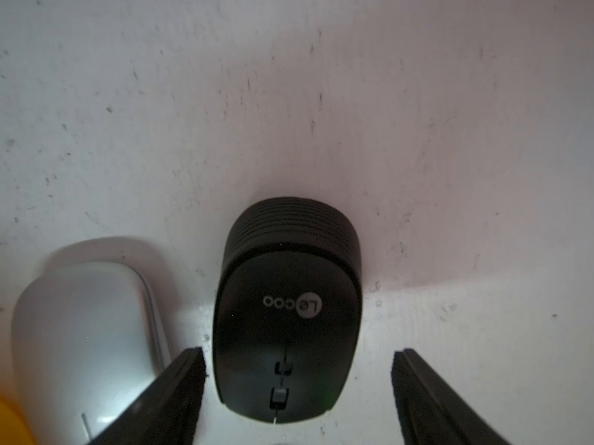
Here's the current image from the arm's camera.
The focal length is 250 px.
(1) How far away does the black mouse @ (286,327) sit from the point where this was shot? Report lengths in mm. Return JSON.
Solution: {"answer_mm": 91}
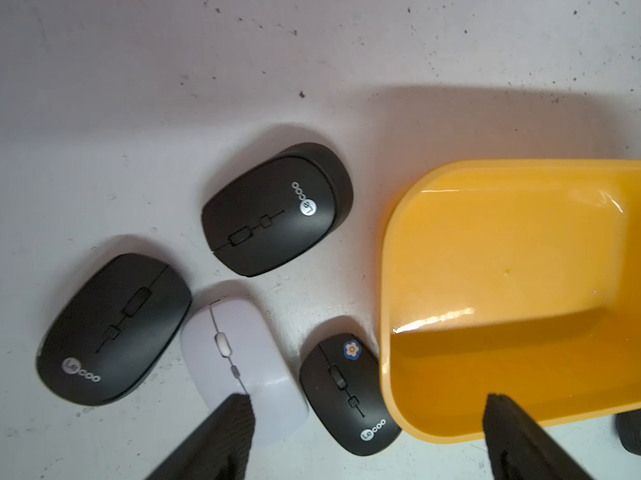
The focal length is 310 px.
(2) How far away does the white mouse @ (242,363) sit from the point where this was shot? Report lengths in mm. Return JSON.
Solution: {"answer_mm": 215}
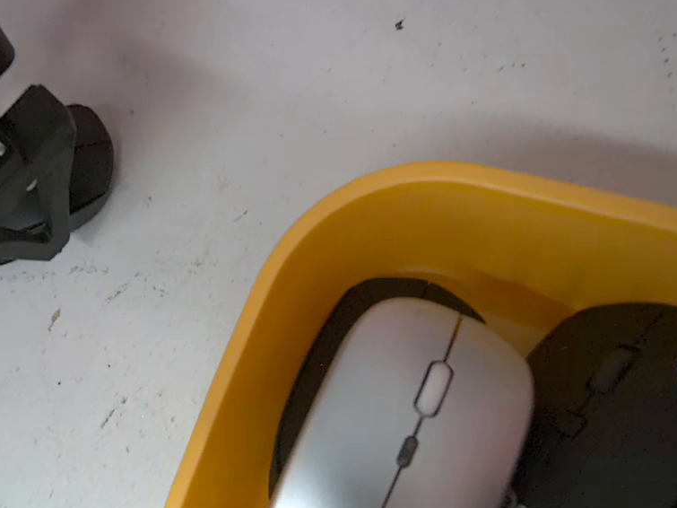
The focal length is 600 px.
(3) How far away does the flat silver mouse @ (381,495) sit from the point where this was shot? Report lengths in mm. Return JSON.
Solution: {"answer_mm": 166}
